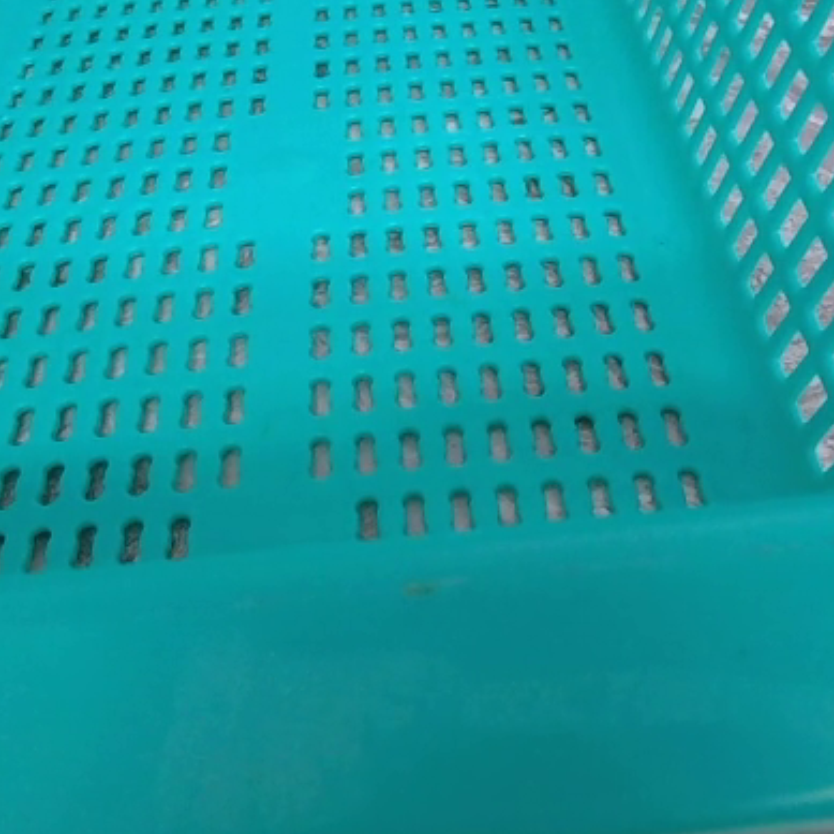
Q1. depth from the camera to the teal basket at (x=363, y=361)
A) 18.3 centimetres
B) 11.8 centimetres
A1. A

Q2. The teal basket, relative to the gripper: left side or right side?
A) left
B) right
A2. A

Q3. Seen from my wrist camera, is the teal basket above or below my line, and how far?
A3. 0.5 centimetres up

